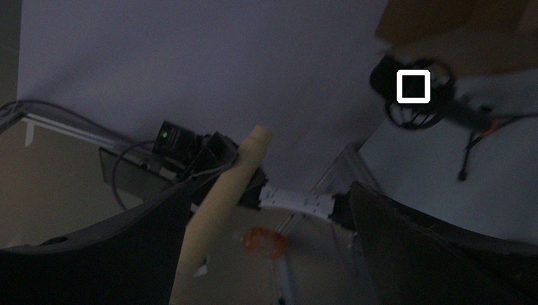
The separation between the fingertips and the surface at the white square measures 0.265 m.
